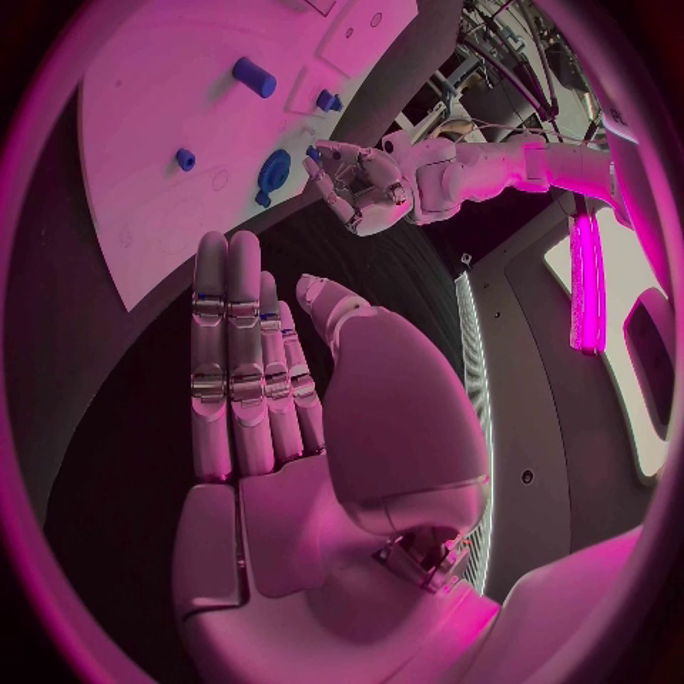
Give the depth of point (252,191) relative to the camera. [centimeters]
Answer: roughly 24.5 centimeters
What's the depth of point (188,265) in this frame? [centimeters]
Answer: roughly 22.9 centimeters
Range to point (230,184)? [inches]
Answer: roughly 7.5 inches
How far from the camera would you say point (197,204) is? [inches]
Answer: roughly 6.4 inches
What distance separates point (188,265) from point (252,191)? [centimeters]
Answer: roughly 13.3 centimeters
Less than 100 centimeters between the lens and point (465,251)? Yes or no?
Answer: no
